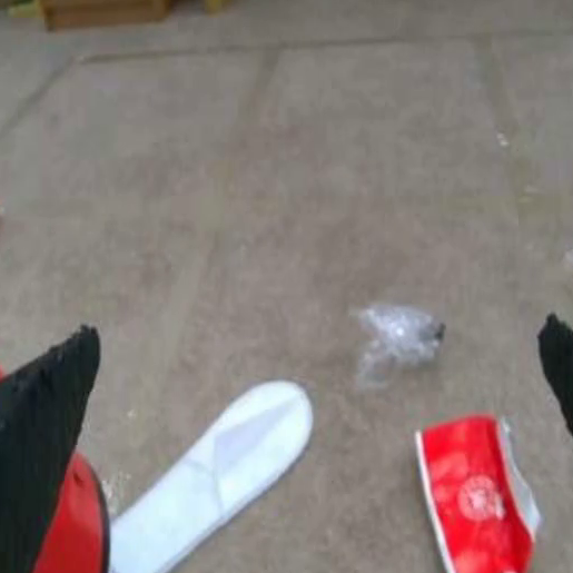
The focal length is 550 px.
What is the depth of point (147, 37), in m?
1.60
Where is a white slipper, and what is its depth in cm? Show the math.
Pixel: (217, 482)
Opposite edges: (181, 457), (236, 514)
Span in pixels = √((236 − 181)² + (514 − 457)²) = 79 px
True span ≈ 9.0 cm
Depth = focal length × true span ÷ span in pixels = 550 × 9.0 ÷ 79 = 62.7 cm
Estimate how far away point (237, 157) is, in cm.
109.7
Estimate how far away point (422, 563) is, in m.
0.54
